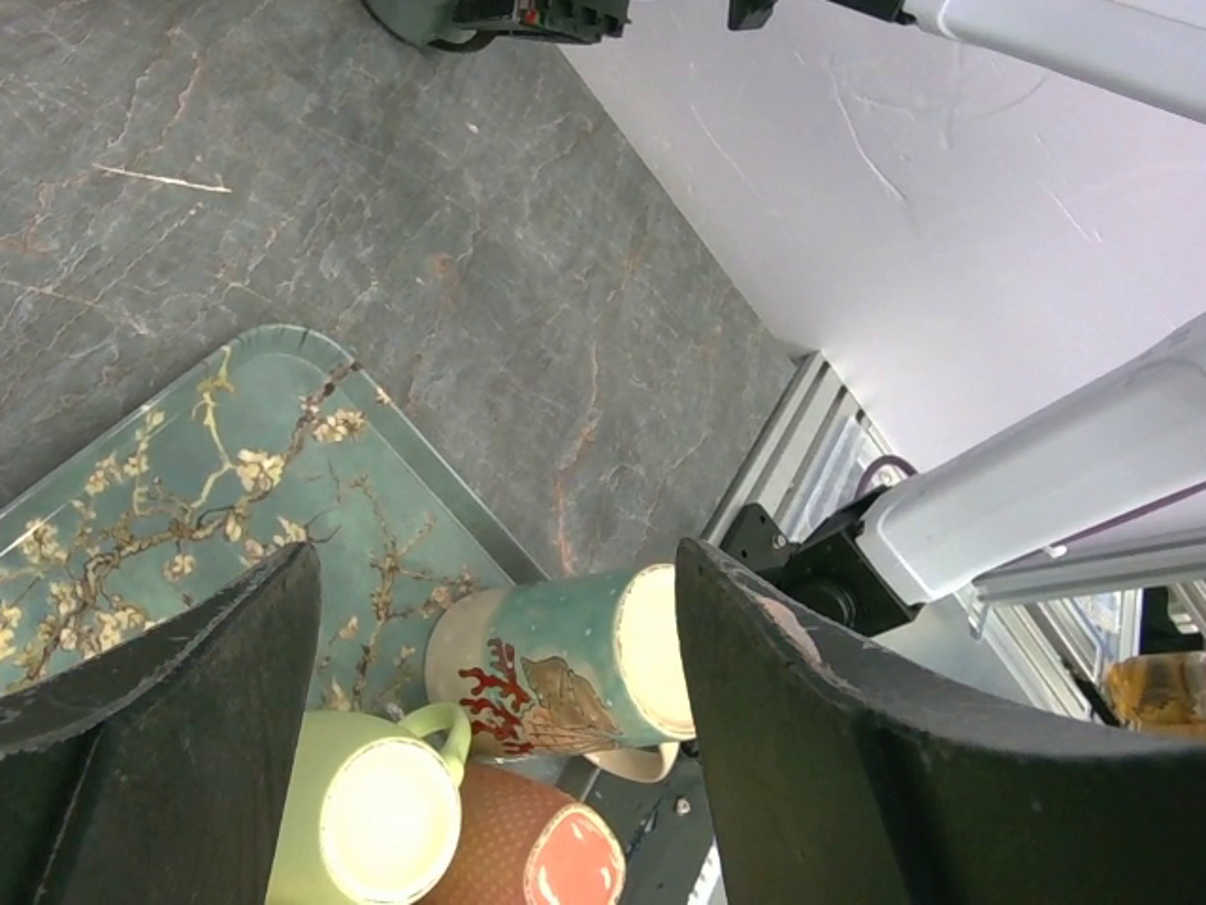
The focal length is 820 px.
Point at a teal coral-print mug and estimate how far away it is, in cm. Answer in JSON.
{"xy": [577, 662], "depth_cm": 34.5}
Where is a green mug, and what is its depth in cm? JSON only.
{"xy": [379, 813], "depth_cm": 29.0}
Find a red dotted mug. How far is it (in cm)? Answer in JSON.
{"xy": [539, 849], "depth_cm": 32.0}
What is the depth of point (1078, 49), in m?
0.310
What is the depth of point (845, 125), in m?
0.621
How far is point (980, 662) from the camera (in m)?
0.767
